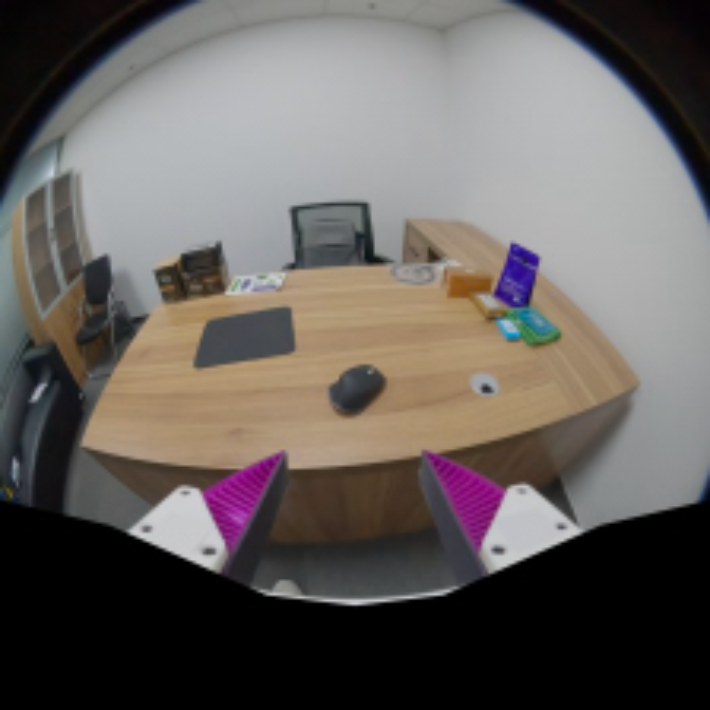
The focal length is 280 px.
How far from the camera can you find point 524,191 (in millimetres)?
1015

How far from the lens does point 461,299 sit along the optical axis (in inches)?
31.97

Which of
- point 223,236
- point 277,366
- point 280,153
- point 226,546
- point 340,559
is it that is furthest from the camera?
point 223,236

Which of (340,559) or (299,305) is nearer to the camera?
(299,305)

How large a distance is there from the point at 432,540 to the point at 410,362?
0.784 meters

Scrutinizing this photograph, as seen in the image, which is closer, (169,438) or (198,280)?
(169,438)

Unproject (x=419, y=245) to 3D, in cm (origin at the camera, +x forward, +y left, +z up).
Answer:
(142.4, -35.6, 59.7)

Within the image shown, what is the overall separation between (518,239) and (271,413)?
1.425m

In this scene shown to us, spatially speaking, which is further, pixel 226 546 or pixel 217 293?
pixel 217 293

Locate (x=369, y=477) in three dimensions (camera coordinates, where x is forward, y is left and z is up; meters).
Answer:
(0.462, -0.025, -0.220)

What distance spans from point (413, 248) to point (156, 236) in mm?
2043

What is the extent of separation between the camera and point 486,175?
1301 millimetres

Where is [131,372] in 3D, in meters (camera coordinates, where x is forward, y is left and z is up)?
(0.558, 0.601, -0.050)

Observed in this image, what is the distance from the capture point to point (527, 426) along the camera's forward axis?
450 mm

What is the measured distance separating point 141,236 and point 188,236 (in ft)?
1.702

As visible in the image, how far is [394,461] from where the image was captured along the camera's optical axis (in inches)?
16.63

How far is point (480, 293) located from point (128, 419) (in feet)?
3.407

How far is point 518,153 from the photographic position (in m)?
0.939

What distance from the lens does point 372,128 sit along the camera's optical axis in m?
1.462

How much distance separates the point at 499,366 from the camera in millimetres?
583

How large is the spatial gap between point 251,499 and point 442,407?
0.447 meters

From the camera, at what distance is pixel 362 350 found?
24.70 inches

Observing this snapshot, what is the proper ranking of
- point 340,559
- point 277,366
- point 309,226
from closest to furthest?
point 277,366
point 340,559
point 309,226
